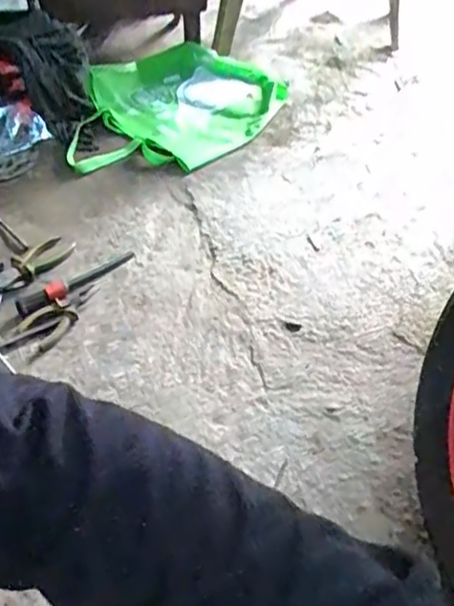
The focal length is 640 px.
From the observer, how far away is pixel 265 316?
101.4 centimetres

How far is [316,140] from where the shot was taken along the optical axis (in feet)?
4.47

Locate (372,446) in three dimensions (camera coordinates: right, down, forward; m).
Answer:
(0.195, 0.194, 0.862)

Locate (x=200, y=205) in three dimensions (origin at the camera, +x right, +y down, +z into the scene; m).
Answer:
(-0.050, -0.180, 1.194)

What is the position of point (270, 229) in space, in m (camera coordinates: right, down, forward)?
(0.077, -0.131, 1.156)

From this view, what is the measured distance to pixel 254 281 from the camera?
106.8cm

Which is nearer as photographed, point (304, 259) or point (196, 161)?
point (304, 259)

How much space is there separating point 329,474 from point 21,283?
0.55m

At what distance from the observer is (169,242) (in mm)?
1110

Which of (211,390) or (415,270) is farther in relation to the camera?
(415,270)

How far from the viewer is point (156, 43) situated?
1.72 meters

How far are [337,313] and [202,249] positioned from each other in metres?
0.26

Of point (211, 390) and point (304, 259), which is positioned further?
point (304, 259)

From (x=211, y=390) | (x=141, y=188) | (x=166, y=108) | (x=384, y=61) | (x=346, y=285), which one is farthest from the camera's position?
(x=384, y=61)

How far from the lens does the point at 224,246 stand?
3.683ft

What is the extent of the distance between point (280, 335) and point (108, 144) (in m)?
0.56

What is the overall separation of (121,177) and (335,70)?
648mm

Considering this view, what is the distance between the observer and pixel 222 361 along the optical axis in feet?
3.10

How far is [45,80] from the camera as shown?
4.163 feet

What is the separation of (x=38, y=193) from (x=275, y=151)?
489 millimetres

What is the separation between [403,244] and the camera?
1.16m

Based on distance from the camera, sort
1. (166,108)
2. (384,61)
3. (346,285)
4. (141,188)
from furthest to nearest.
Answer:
(384,61) > (166,108) > (141,188) > (346,285)

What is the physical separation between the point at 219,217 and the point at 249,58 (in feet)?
1.79
